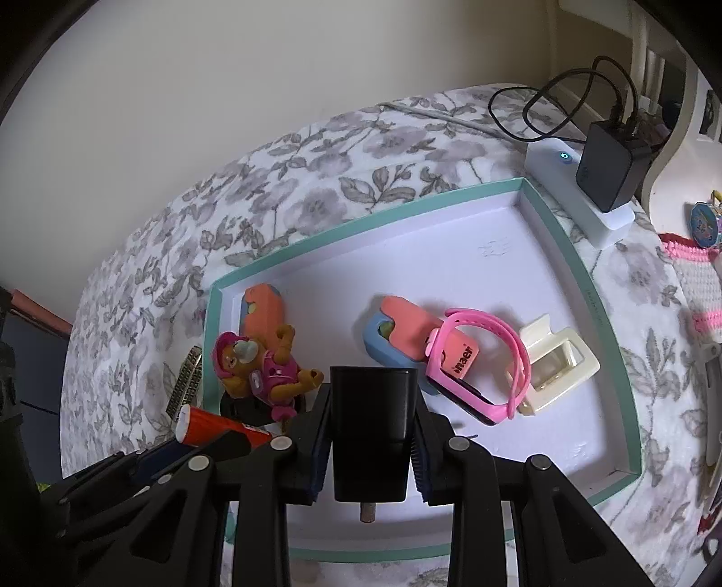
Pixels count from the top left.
From the camera's viewpoint, the farther of the surface at column 316, row 196 and the surface at column 263, row 422 is the surface at column 316, row 196.
The direct distance between the surface at column 238, row 127 and the surface at column 575, row 280 works out to 0.51 m.
Between the surface at column 503, row 150 and the surface at column 393, row 328, the nearer to the camera turns out to be the surface at column 393, row 328.
As for the surface at column 276, row 304 and the surface at column 238, row 127, the farther away is the surface at column 238, row 127.
